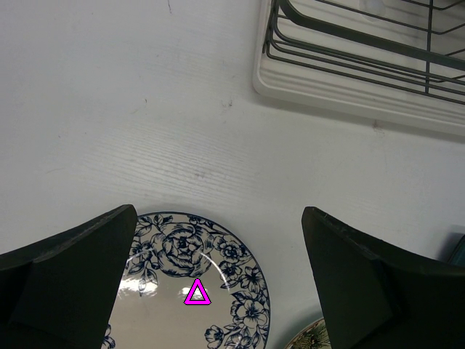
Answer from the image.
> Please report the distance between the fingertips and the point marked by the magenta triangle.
187 mm
